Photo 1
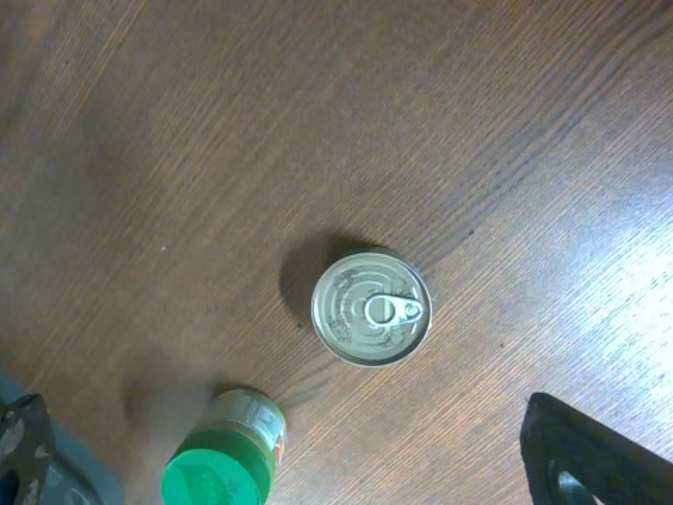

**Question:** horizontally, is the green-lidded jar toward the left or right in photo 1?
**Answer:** left

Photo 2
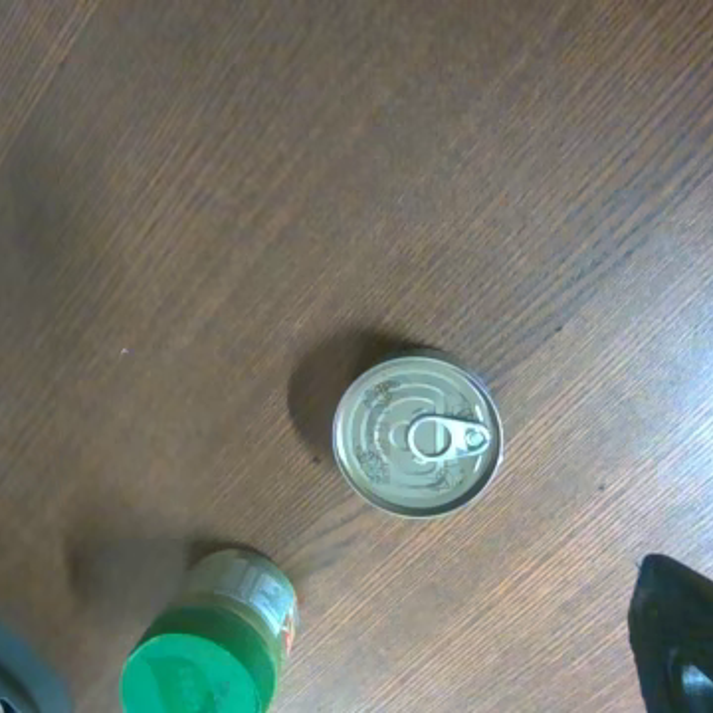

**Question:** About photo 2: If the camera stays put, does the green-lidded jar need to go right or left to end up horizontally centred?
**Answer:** right

